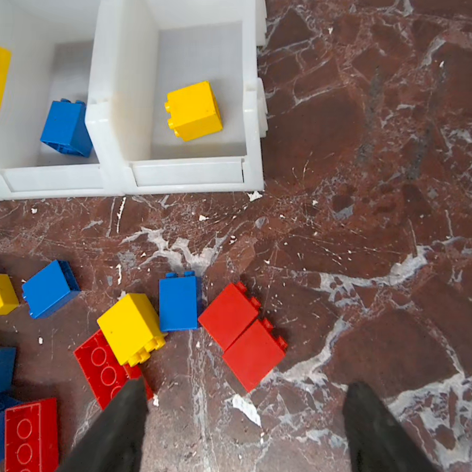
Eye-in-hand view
For a two-finger grasp, how wide is the yellow lego at (x=195, y=114)?
A) 2.7 inches
B) 1.8 inches
B

What's the depth to the yellow lego at (x=195, y=114)?
A) 8.0 inches
B) 18.4 inches
C) 12.1 inches
C

Range to the white bin?
A) 6.2 inches
B) 11.3 inches
C) 20.5 inches
B

Could you tell me how far apart the yellow lego at (x=195, y=114) and the white bin at (x=116, y=32) really are?
A) 2.3 inches
B) 3.4 inches
C) 5.0 inches
B

